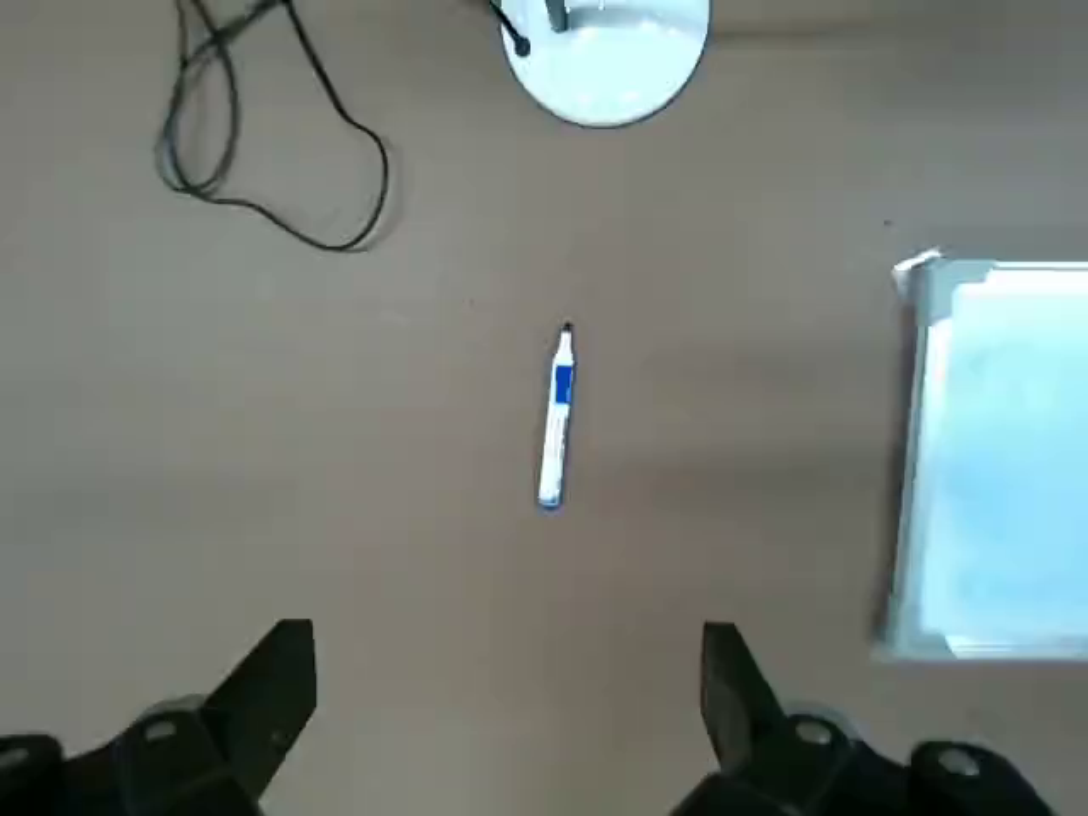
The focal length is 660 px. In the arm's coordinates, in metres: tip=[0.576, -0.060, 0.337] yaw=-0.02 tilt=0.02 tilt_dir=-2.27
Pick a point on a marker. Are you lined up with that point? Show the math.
Marker: pixel (561, 391)
Where the gripper would land: (547, 423)
Gap right in the image ≈ 0.011 m
Gap up in the image ≈ 0.024 m
Image right, in the arm's axes = (cos(yaw), sin(yaw)) = (cos(-0.02), sin(-0.02)) = (1.000, -0.020)
Image up, in the arm's axes = (-sin(yaw), cos(yaw)) = (0.020, 1.000)
Move = gap right · image right + gap up · image up = 0.011 · (1.000, -0.020) + 0.024 · (0.020, 1.000) = (0.011, 0.024) m
Target = tip + move = (0.576, -0.060) + (0.011, 0.024) = (0.587, -0.036) m
Distance to move = √(0.011² + 0.024²) = 0.026 m
Lined up (within 0.02 m)? 0.026 ≥ 0.02, so no
